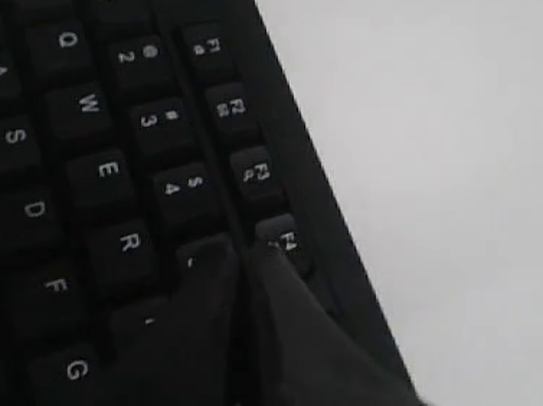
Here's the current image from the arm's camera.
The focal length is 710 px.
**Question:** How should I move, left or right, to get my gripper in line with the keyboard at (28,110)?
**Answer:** left

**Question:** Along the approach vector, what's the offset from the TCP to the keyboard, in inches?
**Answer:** 2.7

